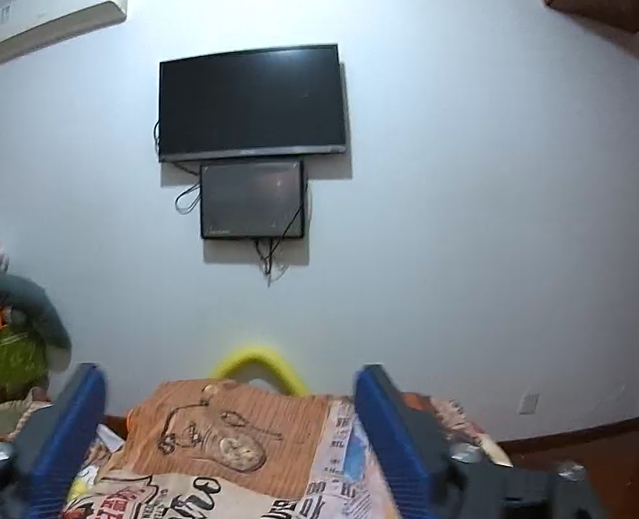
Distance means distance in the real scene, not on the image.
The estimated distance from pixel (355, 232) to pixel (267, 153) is 0.44 meters.
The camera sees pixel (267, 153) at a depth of 1.46 meters.
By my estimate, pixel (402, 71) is 1.50 meters from the camera.
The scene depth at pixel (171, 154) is 1.47 meters.
